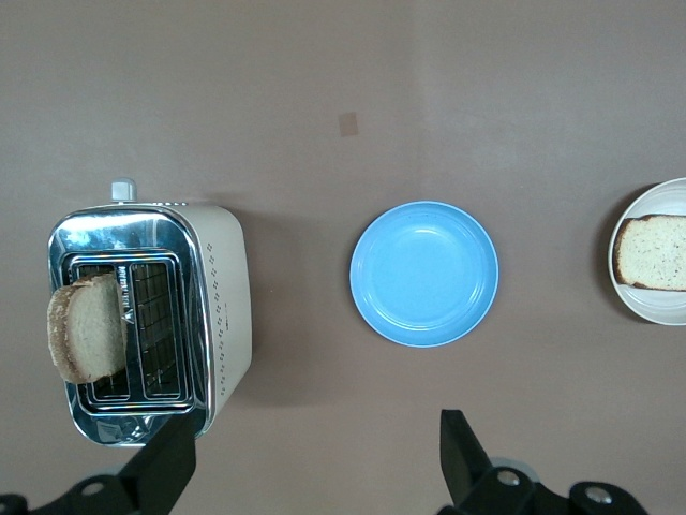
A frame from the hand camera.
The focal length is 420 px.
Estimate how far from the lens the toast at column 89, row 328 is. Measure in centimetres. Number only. 38.7
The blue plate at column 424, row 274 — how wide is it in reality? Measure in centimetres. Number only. 20.0
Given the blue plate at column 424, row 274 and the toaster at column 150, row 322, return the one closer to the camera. toaster
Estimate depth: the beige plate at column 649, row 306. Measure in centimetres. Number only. 56.8
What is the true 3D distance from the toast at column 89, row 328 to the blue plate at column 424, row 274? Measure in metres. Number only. 0.398
